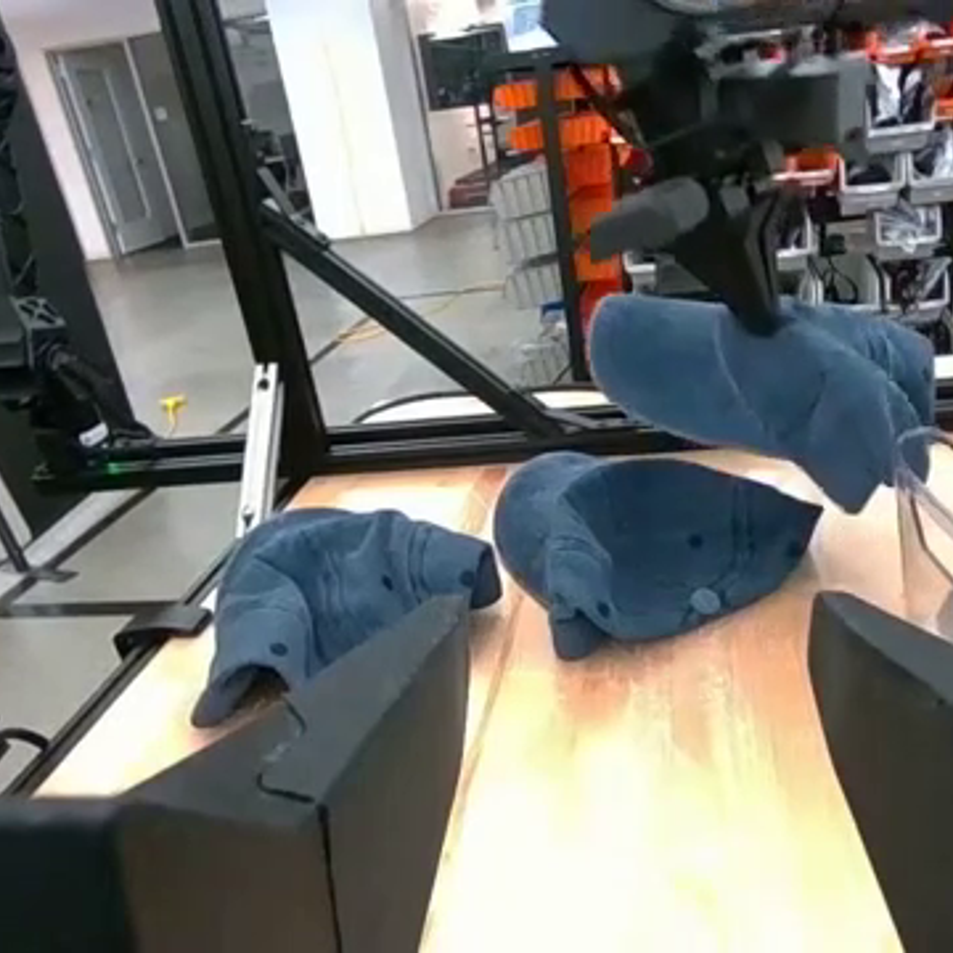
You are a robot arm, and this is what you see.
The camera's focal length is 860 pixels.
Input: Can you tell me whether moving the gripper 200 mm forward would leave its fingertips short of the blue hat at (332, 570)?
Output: Yes.
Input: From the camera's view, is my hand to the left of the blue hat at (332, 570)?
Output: No.
